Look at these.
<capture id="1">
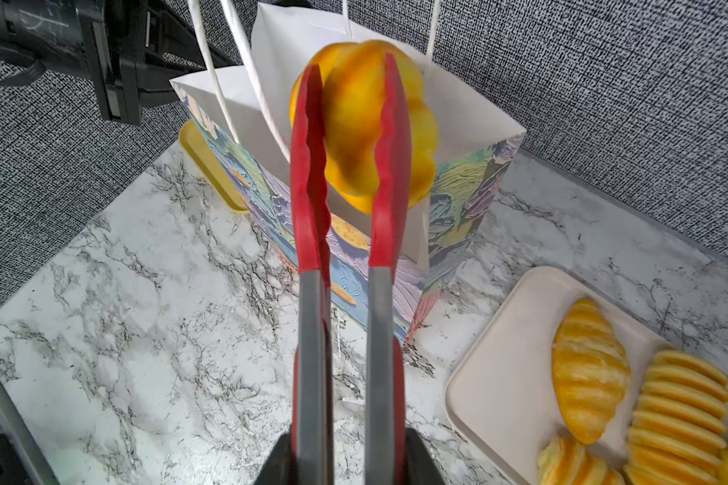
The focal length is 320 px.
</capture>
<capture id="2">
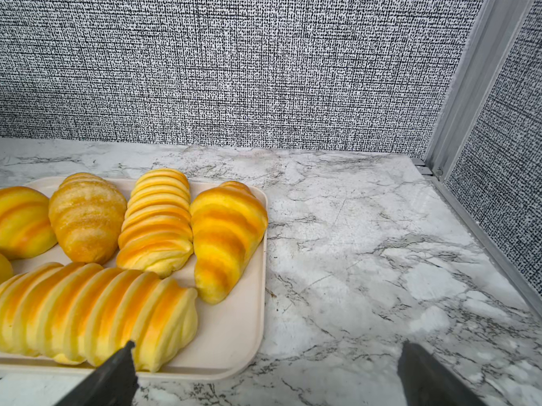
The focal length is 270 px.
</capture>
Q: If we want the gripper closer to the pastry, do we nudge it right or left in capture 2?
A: Left.
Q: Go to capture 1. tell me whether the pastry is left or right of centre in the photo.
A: Right.
